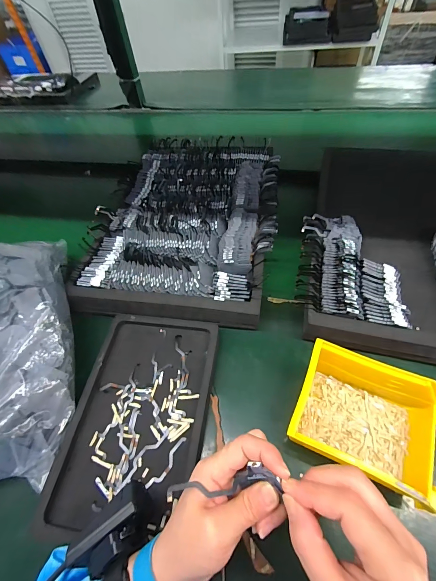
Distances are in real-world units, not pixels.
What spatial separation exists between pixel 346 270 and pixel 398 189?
0.270 metres

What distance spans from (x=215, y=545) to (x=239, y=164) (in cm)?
57.4

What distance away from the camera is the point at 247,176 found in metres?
0.552

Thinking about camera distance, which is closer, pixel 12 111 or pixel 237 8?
pixel 12 111

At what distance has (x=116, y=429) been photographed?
1.110 feet

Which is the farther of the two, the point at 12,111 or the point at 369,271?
the point at 12,111

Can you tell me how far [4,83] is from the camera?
3.787ft

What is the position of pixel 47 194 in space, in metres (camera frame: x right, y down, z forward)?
(-0.466, -0.263, 0.766)

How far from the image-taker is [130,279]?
0.416 m

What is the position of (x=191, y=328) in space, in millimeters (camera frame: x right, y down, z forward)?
(-37, 55, 400)

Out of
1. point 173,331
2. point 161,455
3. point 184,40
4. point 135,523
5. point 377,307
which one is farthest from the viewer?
point 184,40

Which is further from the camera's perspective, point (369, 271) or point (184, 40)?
point (184, 40)

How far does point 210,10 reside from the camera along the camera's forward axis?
5.895 ft

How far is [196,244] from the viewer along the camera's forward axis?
0.454 m

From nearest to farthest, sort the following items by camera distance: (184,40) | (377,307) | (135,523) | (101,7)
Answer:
1. (135,523)
2. (377,307)
3. (101,7)
4. (184,40)

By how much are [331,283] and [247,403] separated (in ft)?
0.630

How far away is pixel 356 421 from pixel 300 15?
2.517 metres

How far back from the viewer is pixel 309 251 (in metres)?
0.417

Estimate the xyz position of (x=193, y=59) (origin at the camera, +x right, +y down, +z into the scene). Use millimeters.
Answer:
(-178, -1674, 2025)

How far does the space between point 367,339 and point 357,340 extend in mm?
11

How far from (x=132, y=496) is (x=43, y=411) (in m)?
0.161

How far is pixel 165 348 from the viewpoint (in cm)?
38.8

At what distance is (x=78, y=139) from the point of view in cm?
111.0
